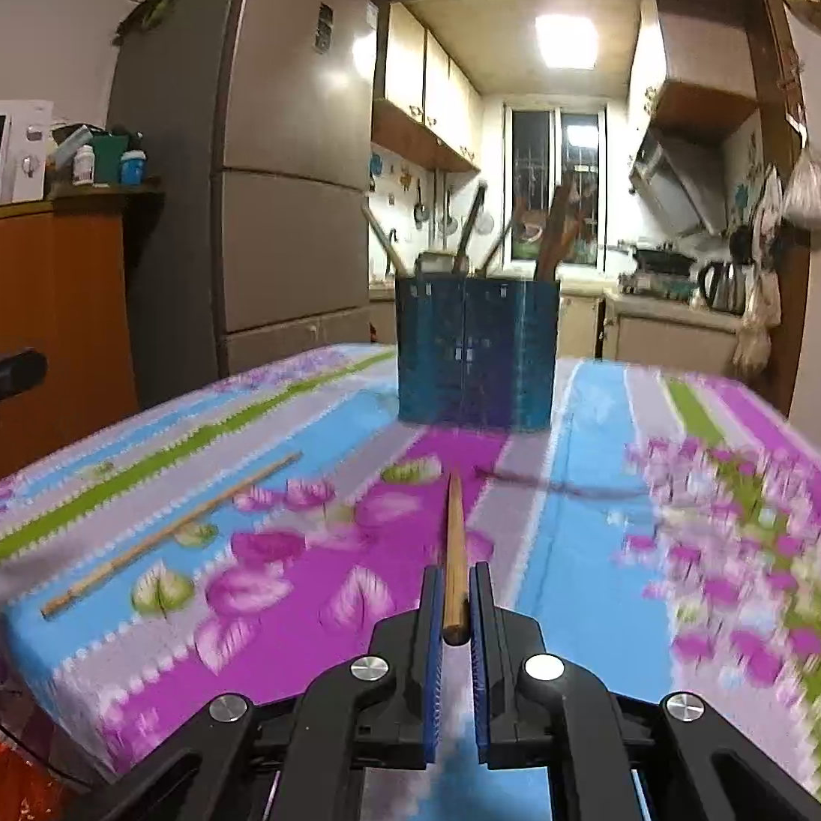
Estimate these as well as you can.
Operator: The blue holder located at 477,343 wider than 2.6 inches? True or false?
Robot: True.
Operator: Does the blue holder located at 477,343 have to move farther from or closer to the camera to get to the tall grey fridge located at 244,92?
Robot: farther
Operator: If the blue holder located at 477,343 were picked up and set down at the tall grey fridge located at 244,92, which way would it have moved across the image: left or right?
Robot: left
